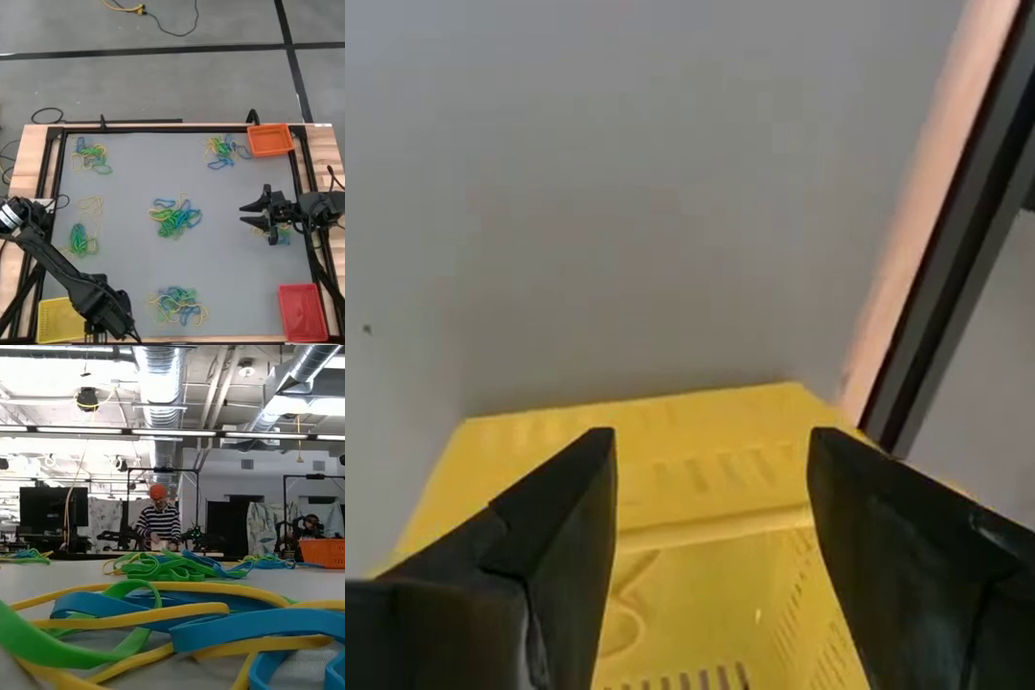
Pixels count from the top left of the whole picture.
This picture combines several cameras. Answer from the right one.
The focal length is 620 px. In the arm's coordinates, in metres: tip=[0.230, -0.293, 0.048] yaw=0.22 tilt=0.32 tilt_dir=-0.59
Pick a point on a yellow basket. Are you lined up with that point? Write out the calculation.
Yellow basket: at (689, 478)
Where the gripper would land: (651, 317)
Offset right in the picture ≈ -0.001 m
Offset up in the picture ≈ -0.015 m
Picture right, in the arm's axes = (cos(yaw), sin(yaw)) = (cos(0.22), sin(0.22)) = (0.976, 0.218)
Picture up, in the arm's axes = (-sin(yaw), cos(yaw)) = (-0.218, 0.976)
Move = offset right × picture right + offset up × picture up = -0.001 × (0.976, 0.218) + (-0.015) × (-0.218, 0.976) = (0.002, -0.015) m
Target = tip + move = (0.230, -0.293) + (0.002, -0.015) = (0.232, -0.308) m
Distance to move = √(0.002² + (-0.015)²) = 0.015 m
Lined up (within 0.02 m)? 0.015 < 0.02, so yes
